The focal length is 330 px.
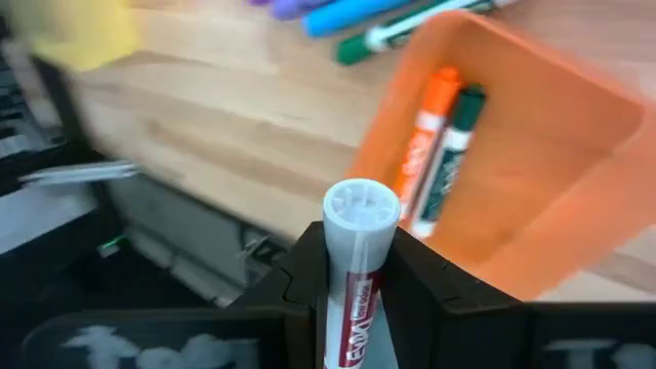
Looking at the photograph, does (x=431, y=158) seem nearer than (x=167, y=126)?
Yes

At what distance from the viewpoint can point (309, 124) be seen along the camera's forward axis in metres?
0.29

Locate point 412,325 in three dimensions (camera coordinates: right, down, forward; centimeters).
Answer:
(1.9, 3.1, 7.3)

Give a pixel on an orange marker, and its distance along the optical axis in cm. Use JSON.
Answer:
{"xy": [422, 138], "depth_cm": 22.6}

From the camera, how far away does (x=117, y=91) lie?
0.45 metres

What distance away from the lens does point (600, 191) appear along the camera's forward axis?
197 millimetres

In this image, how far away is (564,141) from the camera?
0.20 metres

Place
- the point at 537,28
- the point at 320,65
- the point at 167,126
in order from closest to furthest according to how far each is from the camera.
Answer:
the point at 537,28 < the point at 320,65 < the point at 167,126

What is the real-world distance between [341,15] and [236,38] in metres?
0.12

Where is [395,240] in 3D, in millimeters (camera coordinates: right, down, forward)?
(19, 15, 89)

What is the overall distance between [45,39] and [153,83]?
11.2 cm

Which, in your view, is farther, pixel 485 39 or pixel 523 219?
pixel 523 219

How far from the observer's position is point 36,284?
23.09 inches

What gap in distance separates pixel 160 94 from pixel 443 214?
34.8 centimetres

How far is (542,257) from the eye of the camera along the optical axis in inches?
9.16

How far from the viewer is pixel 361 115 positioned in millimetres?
262

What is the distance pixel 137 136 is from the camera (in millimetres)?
481

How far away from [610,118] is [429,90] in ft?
0.32

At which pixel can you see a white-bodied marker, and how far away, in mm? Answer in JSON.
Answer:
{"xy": [353, 268], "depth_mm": 83}
